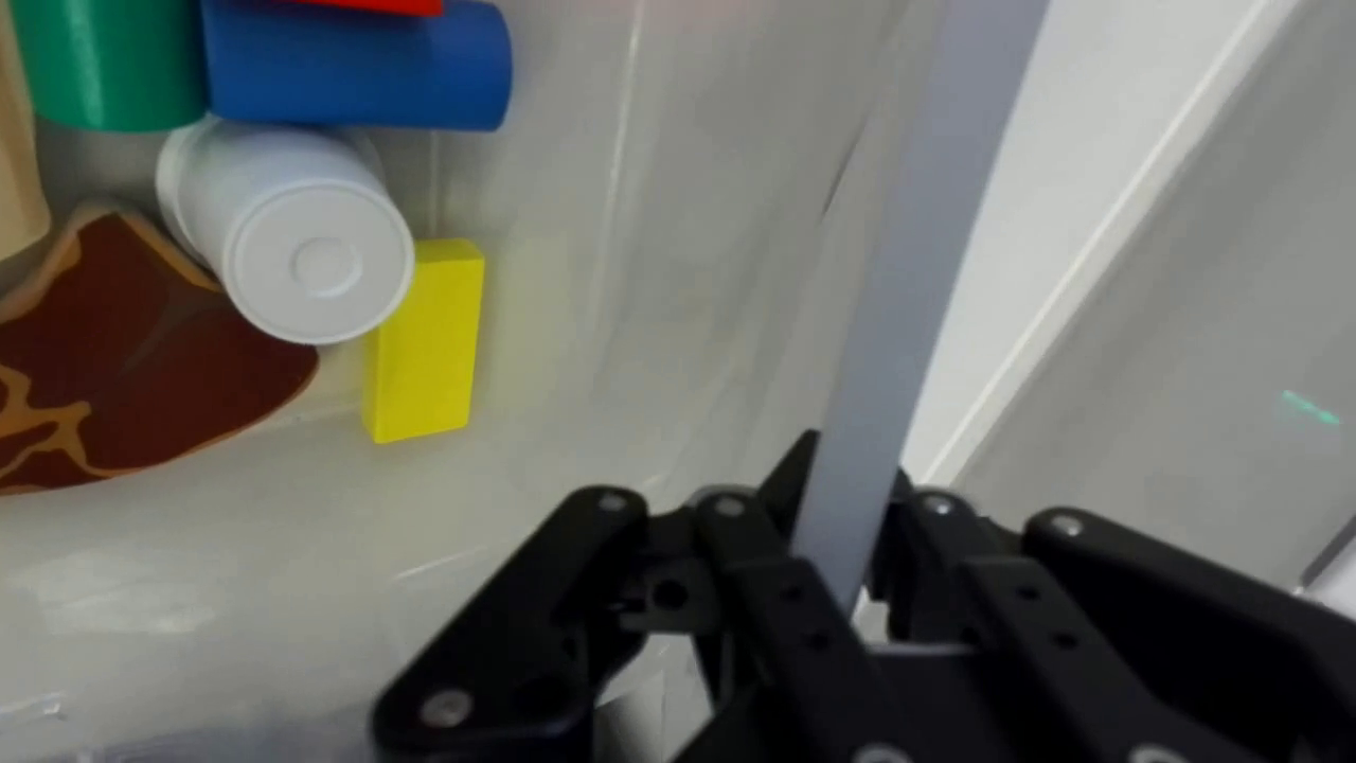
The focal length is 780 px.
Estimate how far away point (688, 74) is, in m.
0.24
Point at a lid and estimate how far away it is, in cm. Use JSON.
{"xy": [318, 263], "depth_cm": 16.1}
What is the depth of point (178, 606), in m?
0.25
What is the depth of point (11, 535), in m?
0.21
